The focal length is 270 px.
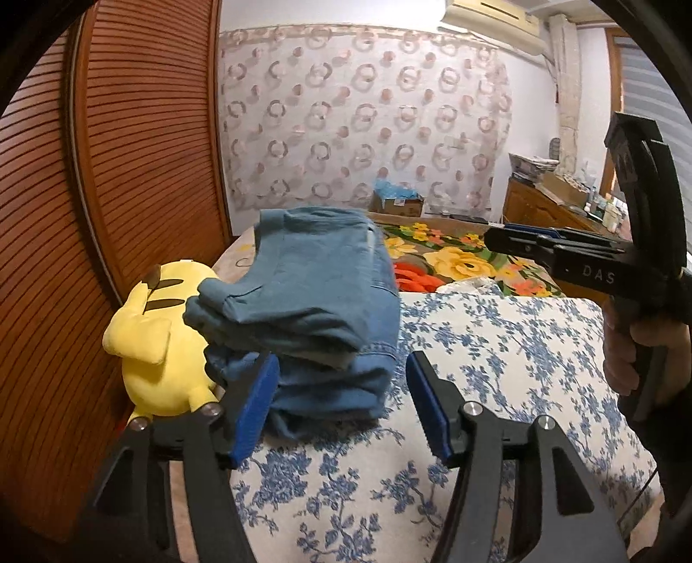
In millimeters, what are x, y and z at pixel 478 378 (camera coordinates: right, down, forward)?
(167, 112, 287)

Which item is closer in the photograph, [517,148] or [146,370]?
[146,370]

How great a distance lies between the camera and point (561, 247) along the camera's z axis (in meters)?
0.118

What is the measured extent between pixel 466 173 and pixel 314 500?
87.50 inches

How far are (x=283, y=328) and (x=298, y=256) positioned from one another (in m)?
0.116

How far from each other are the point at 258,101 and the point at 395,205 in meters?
1.299

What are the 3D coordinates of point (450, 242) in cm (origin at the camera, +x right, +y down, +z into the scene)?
(51.7, -21.9, 120.2)

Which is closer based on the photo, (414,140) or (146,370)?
(146,370)

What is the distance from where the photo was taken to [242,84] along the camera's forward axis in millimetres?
1438

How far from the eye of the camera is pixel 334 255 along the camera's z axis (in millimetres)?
284

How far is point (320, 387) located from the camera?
21.0 cm

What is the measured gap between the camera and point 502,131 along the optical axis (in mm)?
1592

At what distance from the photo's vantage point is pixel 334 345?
0.191 m

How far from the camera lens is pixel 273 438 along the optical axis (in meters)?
0.227

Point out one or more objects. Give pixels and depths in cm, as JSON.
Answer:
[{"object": "folded blue pants", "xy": [312, 303], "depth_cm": 19.4}, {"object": "blue-flowered cloth", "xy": [498, 347], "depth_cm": 32.6}, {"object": "yellow plush toy", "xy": [160, 342], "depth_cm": 35.2}]

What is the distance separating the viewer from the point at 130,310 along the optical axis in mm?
392

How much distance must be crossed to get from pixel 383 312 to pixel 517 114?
93.56 inches

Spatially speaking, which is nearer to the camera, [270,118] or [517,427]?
[517,427]
